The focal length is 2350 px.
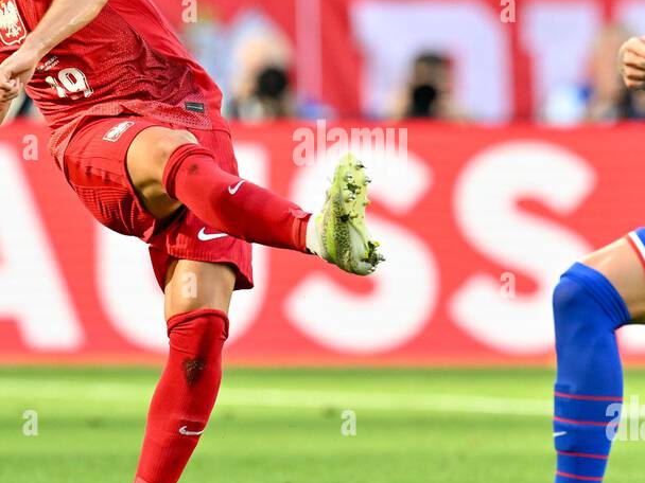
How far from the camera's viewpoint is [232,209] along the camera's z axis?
7398mm

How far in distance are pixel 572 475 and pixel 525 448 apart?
4.94 metres

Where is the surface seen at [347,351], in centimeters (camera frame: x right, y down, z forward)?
(16, 71, 1516)

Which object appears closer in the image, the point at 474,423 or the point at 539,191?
the point at 474,423

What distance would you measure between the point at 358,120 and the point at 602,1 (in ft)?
9.74

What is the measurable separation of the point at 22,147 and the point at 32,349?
1292 millimetres

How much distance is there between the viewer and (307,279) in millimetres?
15134

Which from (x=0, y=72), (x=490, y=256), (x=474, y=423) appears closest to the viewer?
(x=0, y=72)

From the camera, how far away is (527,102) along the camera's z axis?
18.3 metres

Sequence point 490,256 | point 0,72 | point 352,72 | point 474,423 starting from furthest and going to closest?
point 352,72 → point 490,256 → point 474,423 → point 0,72

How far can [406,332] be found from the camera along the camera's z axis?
49.5ft

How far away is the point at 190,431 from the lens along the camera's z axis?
7886 millimetres

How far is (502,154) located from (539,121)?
8.97 feet

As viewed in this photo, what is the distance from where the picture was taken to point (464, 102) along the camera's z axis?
18.2 meters

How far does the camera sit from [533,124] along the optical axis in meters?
15.5

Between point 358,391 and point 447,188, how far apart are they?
5.72ft

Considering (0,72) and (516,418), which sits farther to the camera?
(516,418)

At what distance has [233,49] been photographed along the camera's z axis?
1758 centimetres

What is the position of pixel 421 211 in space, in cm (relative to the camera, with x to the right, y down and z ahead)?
(64, -19, 1516)

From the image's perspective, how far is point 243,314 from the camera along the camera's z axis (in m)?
15.1

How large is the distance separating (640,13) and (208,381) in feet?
36.1

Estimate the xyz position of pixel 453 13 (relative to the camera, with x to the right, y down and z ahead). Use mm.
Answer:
(1012, -1766, 18148)
